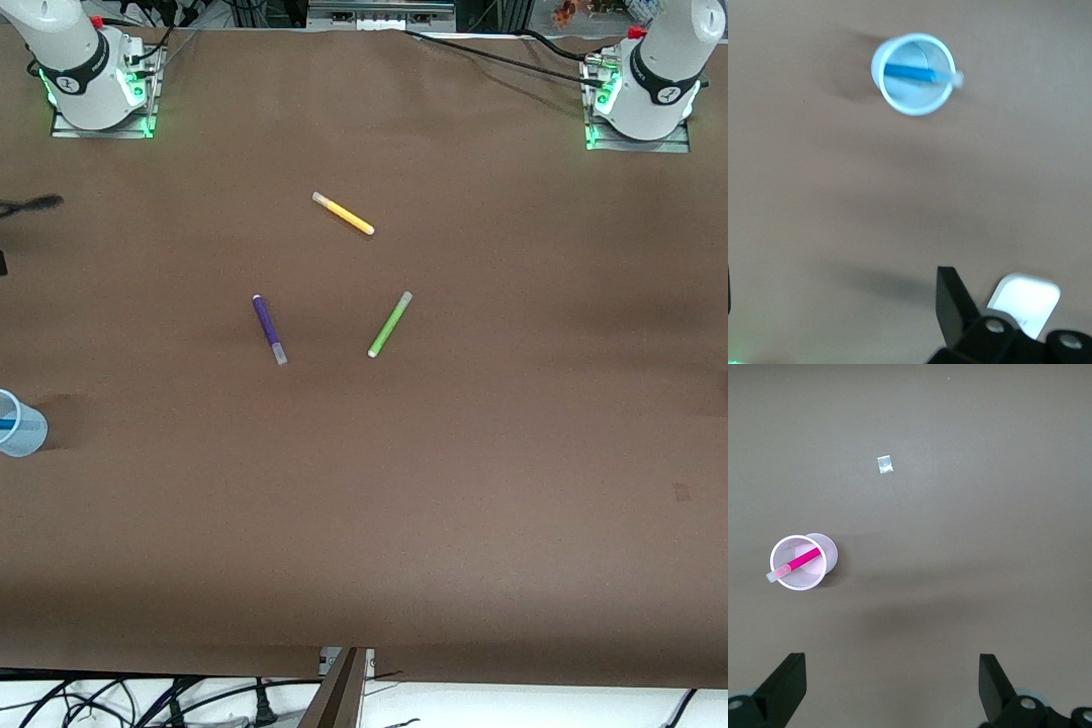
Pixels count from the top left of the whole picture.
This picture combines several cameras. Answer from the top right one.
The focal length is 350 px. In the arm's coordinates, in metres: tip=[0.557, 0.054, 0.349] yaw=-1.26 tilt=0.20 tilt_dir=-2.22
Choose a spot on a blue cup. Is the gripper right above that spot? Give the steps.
Blue cup: pixel (918, 103)
Going straight down, the gripper lands at: (821, 123)
Gap right in the image ≈ 0.122 m
Gap up in the image ≈ 0.033 m
Image right, in the arm's axes = (cos(yaw), sin(yaw)) = (cos(-1.26), sin(-1.26)) = (0.306, -0.952)
Image up, in the arm's axes = (-sin(yaw), cos(yaw)) = (0.952, 0.306)
Move = gap right * image right + gap up * image up = 0.122 * (0.306, -0.952) + 0.033 * (0.952, 0.306) = (0.069, -0.106) m
Target = tip + move = (0.557, 0.054) + (0.069, -0.106) = (0.626, -0.052) m
Length of the move = sqrt(0.069^2 + (-0.106)^2) = 0.126 m
Lined up (within 0.02 m)? 0.126 >= 0.02, so no
